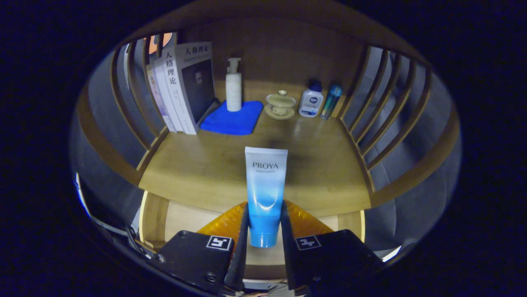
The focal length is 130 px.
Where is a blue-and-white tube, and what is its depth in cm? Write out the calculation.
Pixel: (265, 194)
Endpoints: (247, 196), (283, 199)
Apparent size = √((283 - 247)² + (199 - 196)²) = 36 px
Real size ≈ 3.5 cm
Distance = focal length · real size / apparent size = 130 · 3.5 / 36 = 12.6 cm
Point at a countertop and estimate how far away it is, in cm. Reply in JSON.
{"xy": [206, 165], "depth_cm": 23.2}
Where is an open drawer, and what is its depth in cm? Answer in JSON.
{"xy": [189, 216], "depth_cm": 25.2}
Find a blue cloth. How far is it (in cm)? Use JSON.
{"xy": [234, 117], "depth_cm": 30.8}
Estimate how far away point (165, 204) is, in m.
0.24
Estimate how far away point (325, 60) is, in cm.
23.2
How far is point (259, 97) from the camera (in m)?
0.34
